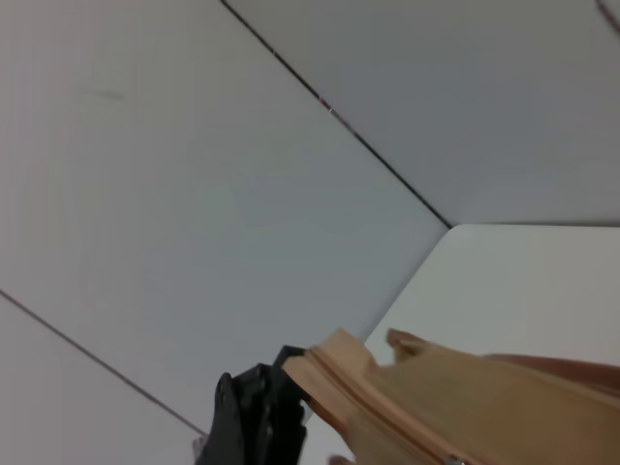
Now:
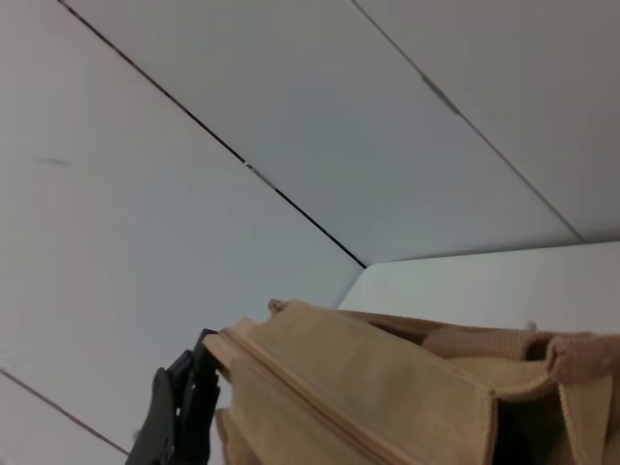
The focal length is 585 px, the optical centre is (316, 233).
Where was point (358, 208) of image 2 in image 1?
[455, 163]
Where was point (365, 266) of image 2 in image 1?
[450, 226]
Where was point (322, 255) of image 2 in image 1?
[401, 211]
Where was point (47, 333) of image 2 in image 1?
[103, 288]
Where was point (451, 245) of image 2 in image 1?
[571, 214]
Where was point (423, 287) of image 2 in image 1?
[531, 261]
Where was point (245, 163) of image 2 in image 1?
[321, 103]
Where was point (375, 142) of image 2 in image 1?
[497, 86]
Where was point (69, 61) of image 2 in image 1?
out of view
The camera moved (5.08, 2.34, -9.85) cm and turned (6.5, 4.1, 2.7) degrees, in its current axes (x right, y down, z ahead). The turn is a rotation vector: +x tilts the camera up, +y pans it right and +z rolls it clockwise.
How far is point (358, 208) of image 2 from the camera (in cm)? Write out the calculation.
In image 1: (455, 163)
Lens distortion: small
Corrected for the turn = (455, 163) rotated by (-6.5, -4.1, -2.7) degrees = (409, 225)
Shift in x = 409 - 358 = 51 px
Pixels from centre = 409 - 316 = 93 px
Depth = (focal length × move right - pixels from centre × move ahead) / shift = (585 × 5.08 - 93 × (-9.85)) / 51 = (2971.8 - (-916.05)) / 51 = 3887.85 / 51 = 76.2 cm
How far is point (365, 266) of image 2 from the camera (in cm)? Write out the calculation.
In image 1: (450, 226)
Lens distortion: small
Corrected for the turn = (450, 226) rotated by (-6.5, -4.1, -2.7) degrees = (408, 287)
Shift in x = 408 - 365 = 43 px
Pixels from centre = 408 - 316 = 92 px
Depth = (focal length × move right - pixels from centre × move ahead) / shift = (585 × 5.08 - 92 × (-9.85)) / 43 = (2971.8 - (-906.2)) / 43 = 3878 / 43 = 90.2 cm
